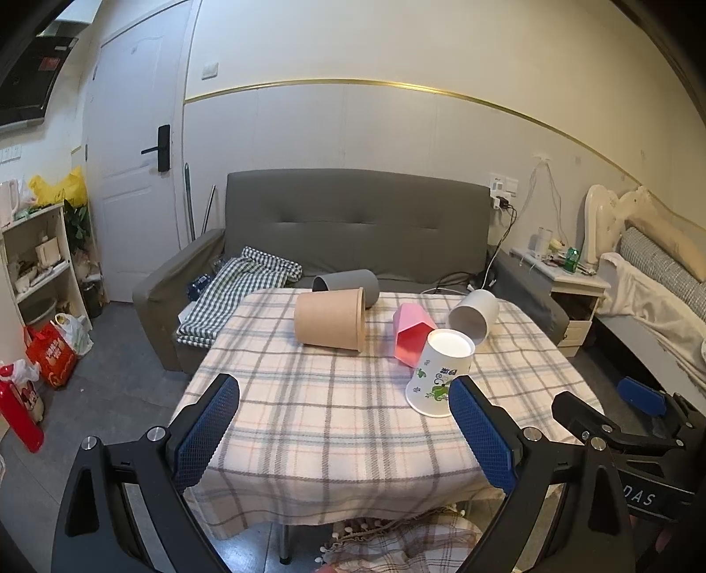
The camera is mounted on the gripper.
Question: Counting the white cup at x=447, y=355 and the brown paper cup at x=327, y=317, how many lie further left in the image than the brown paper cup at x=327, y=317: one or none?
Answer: none

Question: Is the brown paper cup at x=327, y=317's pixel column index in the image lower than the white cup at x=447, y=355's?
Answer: yes

